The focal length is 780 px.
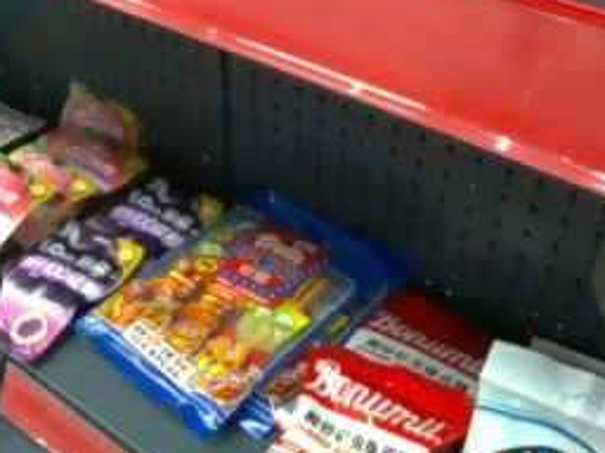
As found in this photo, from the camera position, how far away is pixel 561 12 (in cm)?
19.7

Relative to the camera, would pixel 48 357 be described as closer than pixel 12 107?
Yes

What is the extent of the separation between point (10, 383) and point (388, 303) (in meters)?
0.331

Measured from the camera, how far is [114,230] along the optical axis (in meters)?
0.746

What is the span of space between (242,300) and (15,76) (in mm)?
512

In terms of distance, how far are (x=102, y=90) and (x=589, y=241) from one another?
1.775 ft

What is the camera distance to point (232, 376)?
58.3cm

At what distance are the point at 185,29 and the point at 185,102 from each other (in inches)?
21.61

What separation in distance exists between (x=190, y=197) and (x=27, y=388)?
10.32 inches

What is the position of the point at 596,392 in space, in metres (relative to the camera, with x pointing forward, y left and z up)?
(0.552, -0.200, -0.116)

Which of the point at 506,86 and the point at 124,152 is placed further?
the point at 124,152

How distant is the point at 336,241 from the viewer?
70.9 cm

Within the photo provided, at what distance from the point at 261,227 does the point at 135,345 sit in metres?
0.174

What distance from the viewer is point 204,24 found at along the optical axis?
251mm

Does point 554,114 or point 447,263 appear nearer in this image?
point 554,114

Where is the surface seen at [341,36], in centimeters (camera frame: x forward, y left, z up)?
(22.7, -1.0, 5.2)

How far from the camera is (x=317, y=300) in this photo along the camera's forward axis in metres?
0.654

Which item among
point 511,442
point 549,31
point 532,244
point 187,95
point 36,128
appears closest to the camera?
point 549,31

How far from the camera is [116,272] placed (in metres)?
0.700

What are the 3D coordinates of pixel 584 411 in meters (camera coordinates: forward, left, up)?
(0.548, -0.191, -0.129)

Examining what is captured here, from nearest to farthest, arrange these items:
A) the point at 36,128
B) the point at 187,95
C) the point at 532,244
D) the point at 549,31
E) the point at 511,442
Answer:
the point at 549,31 → the point at 511,442 → the point at 532,244 → the point at 187,95 → the point at 36,128

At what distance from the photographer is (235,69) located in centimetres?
72.7

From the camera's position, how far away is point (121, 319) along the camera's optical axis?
0.629 m
